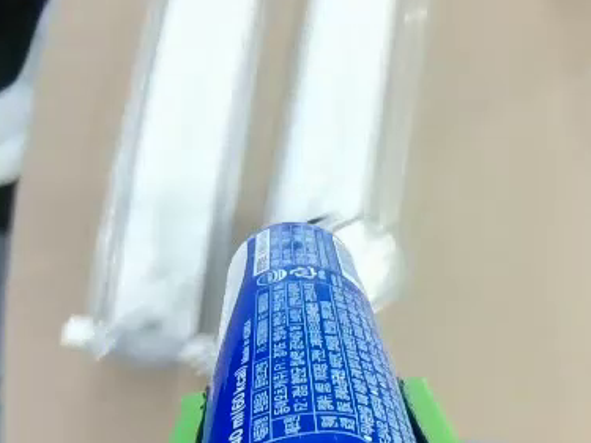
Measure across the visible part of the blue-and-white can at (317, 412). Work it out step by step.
Real size ≈ 4.6 cm
Endpoints: (201, 420), (408, 407)
Size in the image = sqrt((408 - 201)^2 + (420 - 407)^2) = 207 px
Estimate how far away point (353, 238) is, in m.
0.305
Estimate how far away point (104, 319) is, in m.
0.426
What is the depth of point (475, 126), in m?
0.467
